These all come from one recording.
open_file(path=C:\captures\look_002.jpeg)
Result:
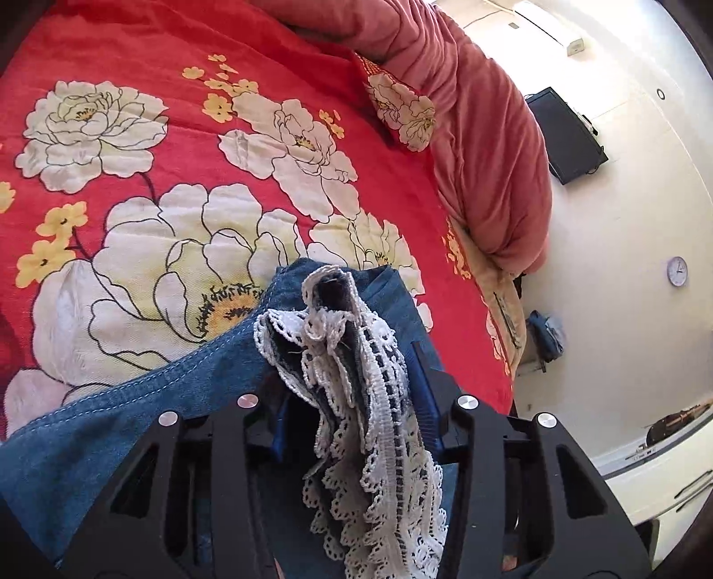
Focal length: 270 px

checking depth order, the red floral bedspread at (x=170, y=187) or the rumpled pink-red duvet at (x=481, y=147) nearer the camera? red floral bedspread
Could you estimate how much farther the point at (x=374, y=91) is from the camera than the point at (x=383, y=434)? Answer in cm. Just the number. 27.4
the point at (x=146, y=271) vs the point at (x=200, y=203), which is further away point at (x=200, y=203)
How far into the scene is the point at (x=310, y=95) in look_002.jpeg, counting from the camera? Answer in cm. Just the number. 29.1
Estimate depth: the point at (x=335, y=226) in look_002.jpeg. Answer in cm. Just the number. 21.9
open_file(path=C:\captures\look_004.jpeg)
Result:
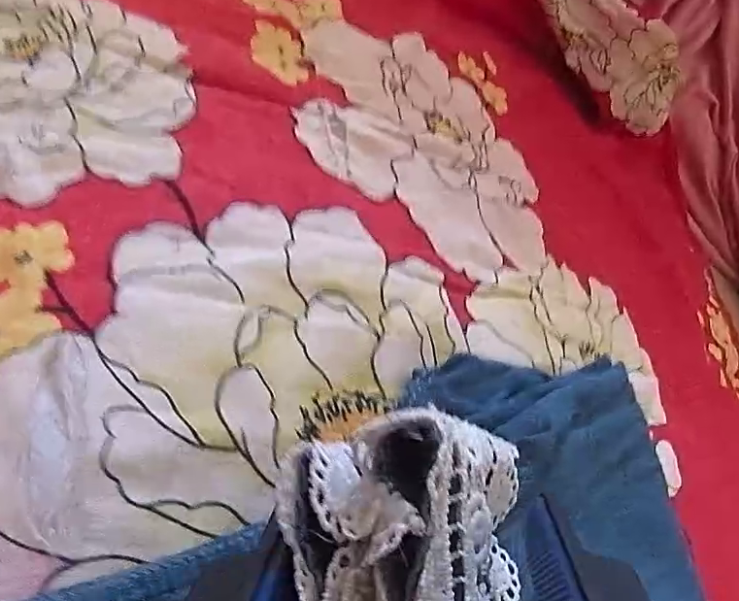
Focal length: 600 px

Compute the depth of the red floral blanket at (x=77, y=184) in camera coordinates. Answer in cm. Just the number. 14.9
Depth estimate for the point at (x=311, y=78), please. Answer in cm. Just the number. 24.5
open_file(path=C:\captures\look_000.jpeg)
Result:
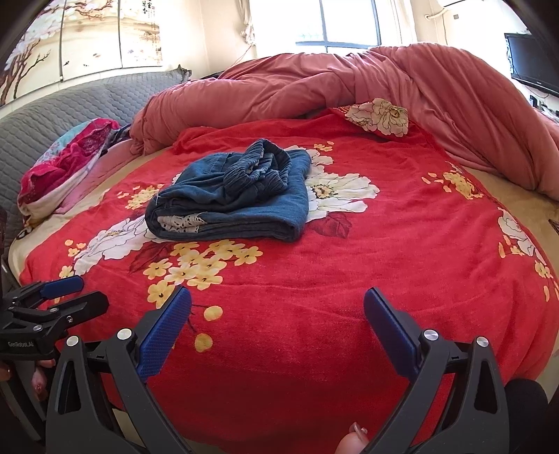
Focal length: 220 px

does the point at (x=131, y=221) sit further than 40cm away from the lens No.
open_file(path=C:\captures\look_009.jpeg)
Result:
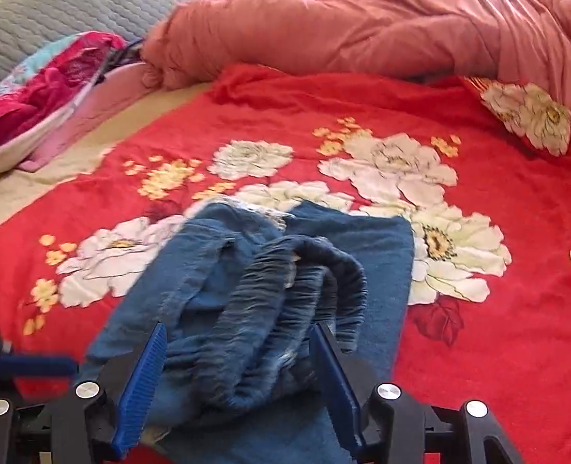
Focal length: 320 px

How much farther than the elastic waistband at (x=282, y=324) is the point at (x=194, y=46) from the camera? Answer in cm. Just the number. 54.8
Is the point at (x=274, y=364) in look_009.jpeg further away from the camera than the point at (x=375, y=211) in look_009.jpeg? No.
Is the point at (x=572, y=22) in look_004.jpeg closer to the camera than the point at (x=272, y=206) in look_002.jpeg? No.
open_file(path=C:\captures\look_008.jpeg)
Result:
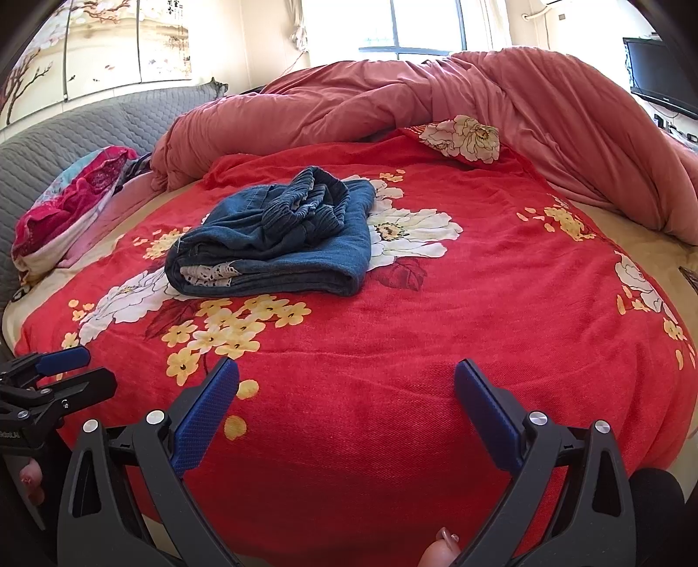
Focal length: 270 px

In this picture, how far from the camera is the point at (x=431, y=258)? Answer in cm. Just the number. 21.2
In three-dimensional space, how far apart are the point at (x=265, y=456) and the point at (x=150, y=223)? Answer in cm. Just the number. 49.6
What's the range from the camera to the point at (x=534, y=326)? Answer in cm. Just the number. 13.1
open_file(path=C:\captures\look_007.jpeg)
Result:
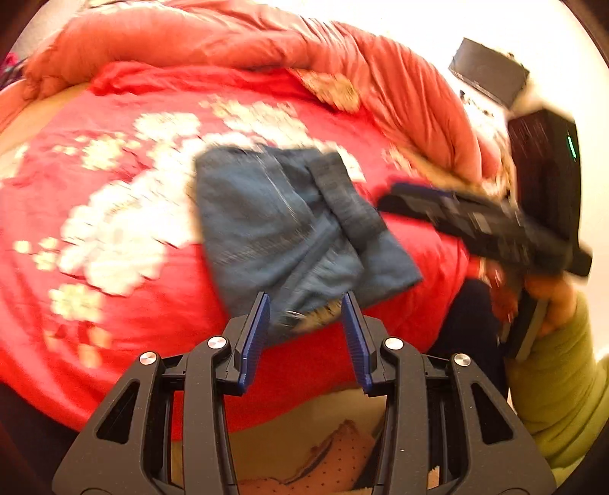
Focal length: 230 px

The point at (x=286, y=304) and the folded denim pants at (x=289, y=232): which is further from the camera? folded denim pants at (x=289, y=232)
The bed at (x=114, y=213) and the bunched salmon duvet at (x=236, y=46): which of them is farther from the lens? bunched salmon duvet
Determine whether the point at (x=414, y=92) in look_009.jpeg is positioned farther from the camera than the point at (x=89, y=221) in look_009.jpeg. Yes.
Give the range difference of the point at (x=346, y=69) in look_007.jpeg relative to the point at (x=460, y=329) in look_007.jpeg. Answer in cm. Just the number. 30.9
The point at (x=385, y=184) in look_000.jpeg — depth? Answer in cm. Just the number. 27.2
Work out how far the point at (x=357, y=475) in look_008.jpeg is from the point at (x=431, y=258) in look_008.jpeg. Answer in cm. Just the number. 17.1
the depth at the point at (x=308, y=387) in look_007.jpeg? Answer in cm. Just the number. 17.3
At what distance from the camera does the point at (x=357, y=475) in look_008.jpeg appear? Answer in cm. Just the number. 8.9
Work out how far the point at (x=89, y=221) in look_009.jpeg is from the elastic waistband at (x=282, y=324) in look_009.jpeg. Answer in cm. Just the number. 29.9
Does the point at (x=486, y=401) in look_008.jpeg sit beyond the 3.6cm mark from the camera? Yes.
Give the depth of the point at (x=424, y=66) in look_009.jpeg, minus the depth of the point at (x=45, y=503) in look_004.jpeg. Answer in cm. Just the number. 37.9
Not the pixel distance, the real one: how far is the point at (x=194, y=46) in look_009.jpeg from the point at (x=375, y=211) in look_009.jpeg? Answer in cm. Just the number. 68.8
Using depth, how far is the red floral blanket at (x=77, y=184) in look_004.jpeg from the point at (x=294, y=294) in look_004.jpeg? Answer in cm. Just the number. 7.2
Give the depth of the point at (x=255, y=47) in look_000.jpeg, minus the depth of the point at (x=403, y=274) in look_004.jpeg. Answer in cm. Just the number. 180.2
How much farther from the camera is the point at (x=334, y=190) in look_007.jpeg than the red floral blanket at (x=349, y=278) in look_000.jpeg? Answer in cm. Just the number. 4.7
